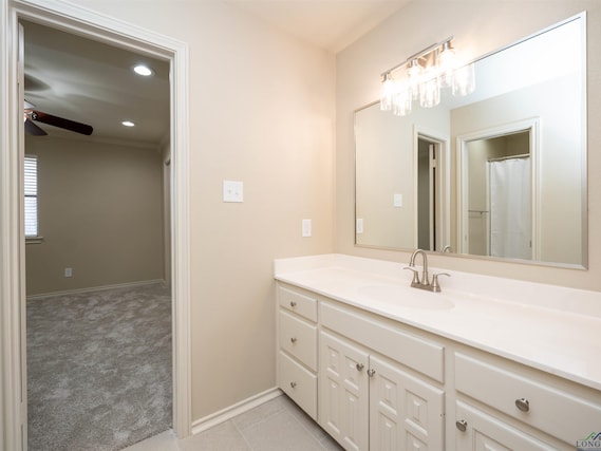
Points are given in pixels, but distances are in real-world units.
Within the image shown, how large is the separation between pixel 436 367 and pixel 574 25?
4.60 feet

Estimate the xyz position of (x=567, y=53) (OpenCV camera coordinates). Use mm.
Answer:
(1052, -681, 1102)

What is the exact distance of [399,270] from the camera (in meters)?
1.65

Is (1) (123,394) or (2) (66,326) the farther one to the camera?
(2) (66,326)

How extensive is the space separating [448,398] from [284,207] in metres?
1.30

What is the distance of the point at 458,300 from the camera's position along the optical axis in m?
1.28

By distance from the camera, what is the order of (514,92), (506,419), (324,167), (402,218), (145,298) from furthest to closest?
(145,298)
(324,167)
(402,218)
(514,92)
(506,419)

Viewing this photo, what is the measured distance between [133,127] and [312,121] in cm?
309

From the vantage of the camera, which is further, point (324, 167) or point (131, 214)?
point (131, 214)

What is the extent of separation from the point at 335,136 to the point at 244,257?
1187 mm

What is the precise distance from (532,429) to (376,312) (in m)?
0.51

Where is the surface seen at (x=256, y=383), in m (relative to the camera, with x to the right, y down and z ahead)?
(-0.29, 1.02, 1.69)

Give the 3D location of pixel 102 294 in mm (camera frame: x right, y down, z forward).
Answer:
(-3130, 1085, 3984)

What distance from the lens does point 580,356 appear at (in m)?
0.76

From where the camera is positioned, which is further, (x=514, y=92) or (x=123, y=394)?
(x=123, y=394)

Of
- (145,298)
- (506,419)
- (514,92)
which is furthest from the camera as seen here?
(145,298)

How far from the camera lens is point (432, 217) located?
5.14ft

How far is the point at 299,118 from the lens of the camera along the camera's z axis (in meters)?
1.88

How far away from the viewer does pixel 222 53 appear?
1.53 m

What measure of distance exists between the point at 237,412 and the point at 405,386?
110cm

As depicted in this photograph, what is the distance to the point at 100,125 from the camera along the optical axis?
351cm

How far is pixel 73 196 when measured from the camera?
3.92 metres

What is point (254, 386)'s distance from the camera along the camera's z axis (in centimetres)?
168
